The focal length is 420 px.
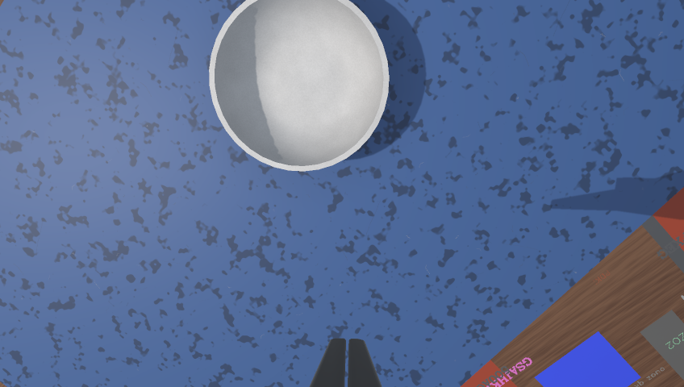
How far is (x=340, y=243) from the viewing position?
27.7 centimetres

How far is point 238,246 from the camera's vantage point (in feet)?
0.923

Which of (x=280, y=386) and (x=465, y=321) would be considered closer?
(x=465, y=321)

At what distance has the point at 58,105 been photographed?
268 mm

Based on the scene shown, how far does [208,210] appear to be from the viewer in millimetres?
277

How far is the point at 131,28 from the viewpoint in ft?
0.834

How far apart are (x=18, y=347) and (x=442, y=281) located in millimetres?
314

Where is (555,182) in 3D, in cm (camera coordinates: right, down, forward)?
(13.2, -0.7, 25.9)

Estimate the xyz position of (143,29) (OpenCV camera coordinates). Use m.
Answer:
(-0.121, -0.100, 0.254)

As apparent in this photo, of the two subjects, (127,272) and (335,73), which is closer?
(335,73)

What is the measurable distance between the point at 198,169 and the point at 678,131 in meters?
0.295

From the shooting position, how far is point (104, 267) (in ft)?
0.955

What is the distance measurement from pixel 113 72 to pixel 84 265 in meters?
0.135

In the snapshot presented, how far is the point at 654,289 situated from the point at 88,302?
1.262 feet

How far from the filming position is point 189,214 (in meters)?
0.278

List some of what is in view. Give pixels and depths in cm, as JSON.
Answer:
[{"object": "bowl", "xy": [298, 81], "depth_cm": 25.1}]

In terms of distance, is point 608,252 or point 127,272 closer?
point 608,252

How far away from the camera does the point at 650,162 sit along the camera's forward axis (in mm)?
253
